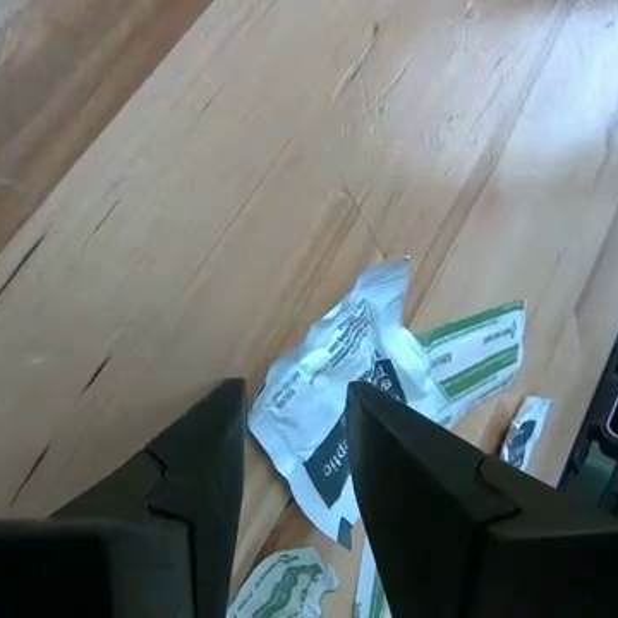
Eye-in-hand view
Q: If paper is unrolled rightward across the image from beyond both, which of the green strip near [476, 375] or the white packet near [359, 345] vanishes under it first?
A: the white packet
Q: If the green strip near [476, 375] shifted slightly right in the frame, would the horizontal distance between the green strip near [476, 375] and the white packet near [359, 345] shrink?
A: no
